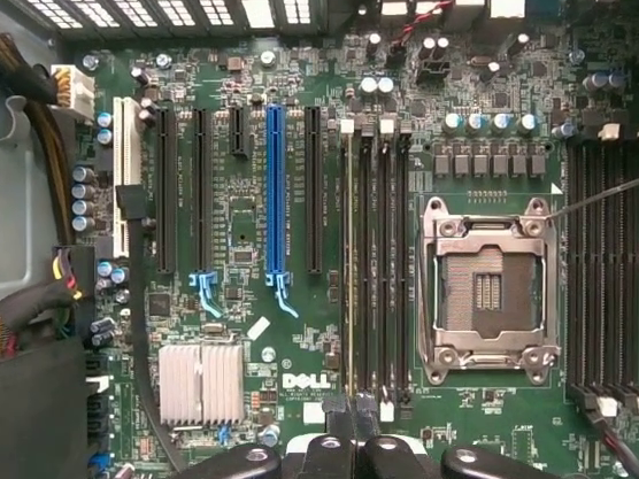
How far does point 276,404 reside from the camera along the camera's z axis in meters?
0.25

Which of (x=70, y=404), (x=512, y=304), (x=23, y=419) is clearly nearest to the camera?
(x=23, y=419)

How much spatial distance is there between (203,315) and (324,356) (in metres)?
0.07

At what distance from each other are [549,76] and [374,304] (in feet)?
0.52

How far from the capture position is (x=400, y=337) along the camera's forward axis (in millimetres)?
247

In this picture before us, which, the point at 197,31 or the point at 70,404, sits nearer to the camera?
the point at 70,404

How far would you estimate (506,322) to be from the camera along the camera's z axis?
0.24 metres

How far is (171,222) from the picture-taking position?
25.0 cm

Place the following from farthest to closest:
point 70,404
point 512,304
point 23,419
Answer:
1. point 512,304
2. point 70,404
3. point 23,419

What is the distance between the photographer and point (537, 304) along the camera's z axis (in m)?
0.25

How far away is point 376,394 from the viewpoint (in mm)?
245

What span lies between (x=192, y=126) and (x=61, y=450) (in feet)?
0.58

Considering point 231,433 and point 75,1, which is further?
point 231,433

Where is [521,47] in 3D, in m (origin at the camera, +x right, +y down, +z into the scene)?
(0.108, -0.103, 0.243)

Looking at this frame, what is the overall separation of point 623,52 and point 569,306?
14.4 cm

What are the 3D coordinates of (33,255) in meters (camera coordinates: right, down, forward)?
(-0.147, 0.008, 0.232)

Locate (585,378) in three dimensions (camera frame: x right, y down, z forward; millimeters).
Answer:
(146, 76, 244)

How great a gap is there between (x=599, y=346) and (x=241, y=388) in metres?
0.20

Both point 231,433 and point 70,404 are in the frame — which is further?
point 231,433

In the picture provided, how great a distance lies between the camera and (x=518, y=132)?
24.9cm

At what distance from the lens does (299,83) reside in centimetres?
25.3

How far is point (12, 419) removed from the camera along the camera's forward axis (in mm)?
177
